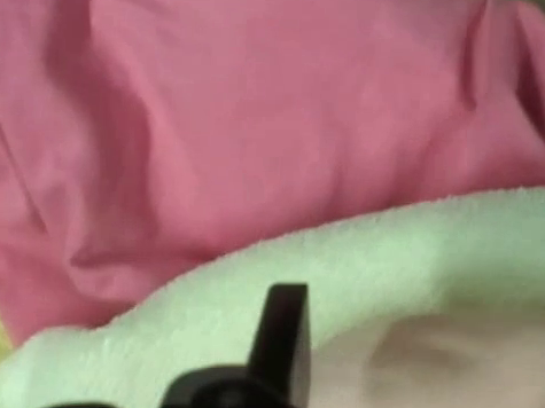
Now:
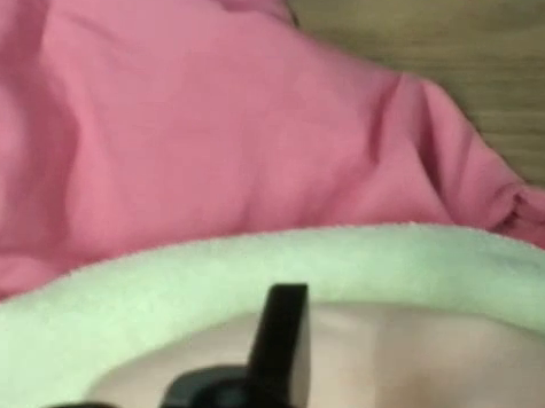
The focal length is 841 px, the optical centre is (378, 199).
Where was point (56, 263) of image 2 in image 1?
[152, 269]
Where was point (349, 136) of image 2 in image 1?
[438, 81]
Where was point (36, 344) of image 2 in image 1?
[146, 362]
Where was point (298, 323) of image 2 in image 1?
on the gripper
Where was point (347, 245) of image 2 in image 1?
[452, 227]
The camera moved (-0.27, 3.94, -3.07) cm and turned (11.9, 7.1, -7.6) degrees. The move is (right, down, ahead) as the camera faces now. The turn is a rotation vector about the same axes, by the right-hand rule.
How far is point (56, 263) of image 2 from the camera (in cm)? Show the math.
Same point in image 1: (152, 269)
Lens distortion: small
With the camera's turn undone = (152, 269) rotated by (-11.9, -7.1, 7.6) degrees = (5, 417)
Disparity in y = 417 − 263 = 154 px
Pixels from centre = 417 − 199 = 218 px
Depth = (focal length × move down − pixels from centre × move ahead) ÷ disparity = (841 × 3.94 − 218 × (-3.07)) ÷ 154 = (3313.54 − (-669.26)) ÷ 154 = 3982.8 ÷ 154 = 25.9 cm
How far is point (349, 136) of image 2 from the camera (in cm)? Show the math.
Same point in image 1: (438, 81)
Lens distortion: small
With the camera's turn undone = (438, 81) rotated by (-11.9, -7.1, 7.6) degrees = (337, 258)
Disparity in y = 258 − 136 = 122 px
Pixels from centre = 258 − 199 = 59 px
Depth = (focal length × move down − pixels from centre × move ahead) ÷ disparity = (841 × 3.94 − 59 × (-3.07)) ÷ 122 = (3313.54 − (-181.13)) ÷ 122 = 3494.67 ÷ 122 = 28.6 cm
